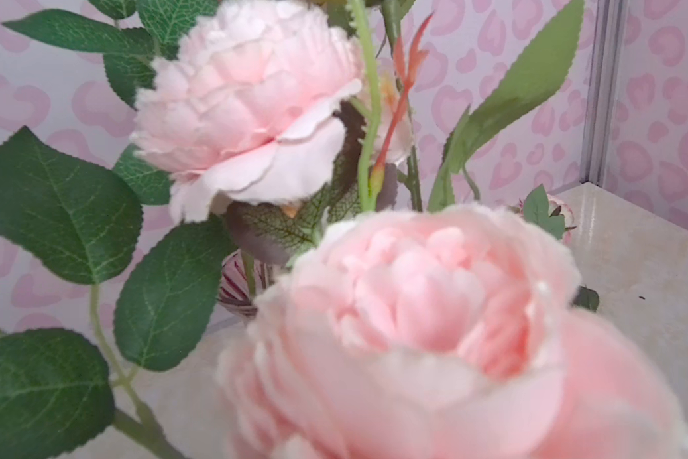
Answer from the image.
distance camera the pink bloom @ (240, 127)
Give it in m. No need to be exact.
0.11 meters
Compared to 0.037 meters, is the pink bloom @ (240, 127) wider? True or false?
true
